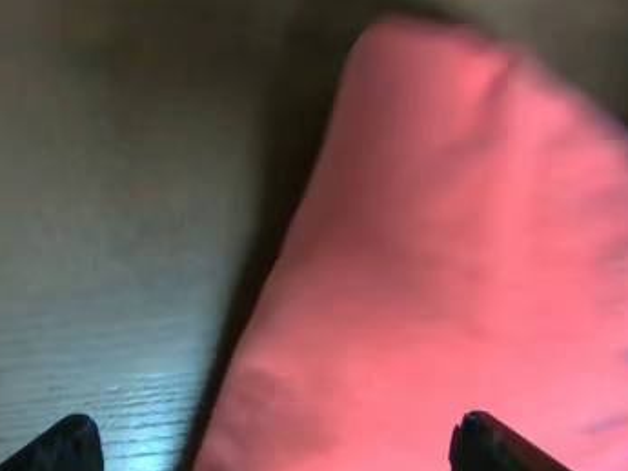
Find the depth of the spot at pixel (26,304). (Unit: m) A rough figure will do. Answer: 0.19 m.
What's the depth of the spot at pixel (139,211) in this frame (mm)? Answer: 201 mm.
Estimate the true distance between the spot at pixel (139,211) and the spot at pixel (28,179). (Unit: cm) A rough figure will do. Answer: 4 cm.
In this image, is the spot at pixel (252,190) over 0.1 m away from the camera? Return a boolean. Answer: True
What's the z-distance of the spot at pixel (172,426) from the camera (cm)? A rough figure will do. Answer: 21 cm.
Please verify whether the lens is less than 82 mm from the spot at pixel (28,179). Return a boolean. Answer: False
